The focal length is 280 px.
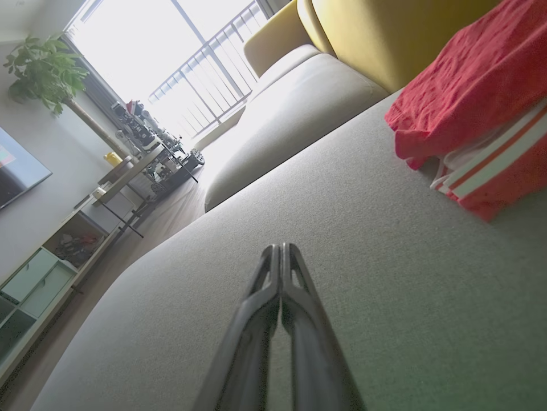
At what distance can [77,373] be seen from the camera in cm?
41.4

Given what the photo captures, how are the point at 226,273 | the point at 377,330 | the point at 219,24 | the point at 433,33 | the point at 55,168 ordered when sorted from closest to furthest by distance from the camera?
1. the point at 377,330
2. the point at 226,273
3. the point at 433,33
4. the point at 55,168
5. the point at 219,24

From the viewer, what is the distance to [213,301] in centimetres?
31.2

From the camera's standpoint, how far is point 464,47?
9.01 inches

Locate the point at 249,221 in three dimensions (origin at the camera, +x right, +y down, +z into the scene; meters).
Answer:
(-0.032, 0.023, 0.394)

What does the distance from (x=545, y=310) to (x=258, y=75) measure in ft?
9.057

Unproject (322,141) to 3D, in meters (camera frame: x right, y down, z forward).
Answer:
(0.082, -0.106, 0.465)

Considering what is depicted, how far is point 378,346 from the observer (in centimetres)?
17.4

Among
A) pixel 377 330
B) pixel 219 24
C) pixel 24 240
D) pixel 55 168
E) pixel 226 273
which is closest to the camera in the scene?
pixel 377 330

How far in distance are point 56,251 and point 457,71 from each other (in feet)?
9.142

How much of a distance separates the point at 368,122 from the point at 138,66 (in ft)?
12.766

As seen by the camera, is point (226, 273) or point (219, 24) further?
point (219, 24)

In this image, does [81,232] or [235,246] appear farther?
[81,232]

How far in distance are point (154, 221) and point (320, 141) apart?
2.327m

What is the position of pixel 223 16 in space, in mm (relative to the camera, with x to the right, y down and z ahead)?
(-562, -2136, 3152)

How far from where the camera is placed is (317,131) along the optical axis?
2.163 feet

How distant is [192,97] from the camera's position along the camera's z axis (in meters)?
3.620

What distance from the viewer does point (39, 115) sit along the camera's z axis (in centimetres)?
278.1

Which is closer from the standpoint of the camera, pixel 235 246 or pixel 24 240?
pixel 235 246

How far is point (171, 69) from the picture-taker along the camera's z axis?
3.463 meters

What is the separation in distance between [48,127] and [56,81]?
45.9 centimetres

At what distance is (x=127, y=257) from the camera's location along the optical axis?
2214mm

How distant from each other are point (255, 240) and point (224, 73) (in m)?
3.557
